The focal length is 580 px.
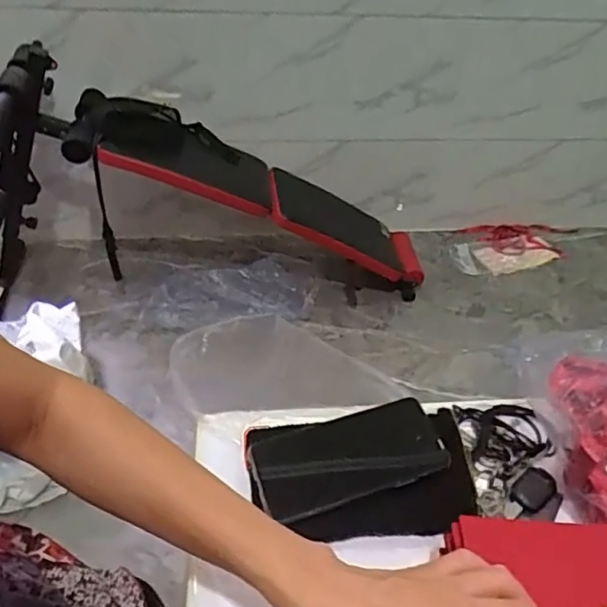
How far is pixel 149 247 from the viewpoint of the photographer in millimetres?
2015

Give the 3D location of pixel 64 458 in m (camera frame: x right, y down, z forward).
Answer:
(-0.156, 0.101, 0.379)

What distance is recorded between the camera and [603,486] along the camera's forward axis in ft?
1.520

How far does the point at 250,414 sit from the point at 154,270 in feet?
4.732

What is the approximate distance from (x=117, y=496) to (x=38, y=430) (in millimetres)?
67

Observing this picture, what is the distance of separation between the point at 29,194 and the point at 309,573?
5.344ft

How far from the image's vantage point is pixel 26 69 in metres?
1.502

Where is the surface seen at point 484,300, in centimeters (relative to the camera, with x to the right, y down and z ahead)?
(58.1, -0.9, 186.6)

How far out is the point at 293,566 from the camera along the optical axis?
1.130ft

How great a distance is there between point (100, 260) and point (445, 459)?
1645 mm

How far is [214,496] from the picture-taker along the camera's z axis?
1.213ft

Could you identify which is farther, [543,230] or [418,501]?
[543,230]

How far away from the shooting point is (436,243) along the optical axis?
6.883 ft

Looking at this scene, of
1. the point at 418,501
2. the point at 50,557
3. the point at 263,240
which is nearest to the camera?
the point at 418,501

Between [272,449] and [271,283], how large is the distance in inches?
55.69

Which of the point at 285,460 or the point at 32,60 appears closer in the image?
the point at 285,460

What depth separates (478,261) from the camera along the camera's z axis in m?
2.003

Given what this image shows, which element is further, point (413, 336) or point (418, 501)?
point (413, 336)

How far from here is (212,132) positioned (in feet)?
5.834

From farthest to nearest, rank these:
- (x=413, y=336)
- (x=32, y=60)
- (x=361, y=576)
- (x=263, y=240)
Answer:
(x=263, y=240) → (x=413, y=336) → (x=32, y=60) → (x=361, y=576)

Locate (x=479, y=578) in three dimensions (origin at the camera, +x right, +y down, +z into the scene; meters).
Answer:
(0.108, 0.168, 0.354)

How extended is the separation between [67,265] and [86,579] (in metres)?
1.623

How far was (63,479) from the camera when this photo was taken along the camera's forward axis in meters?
0.388
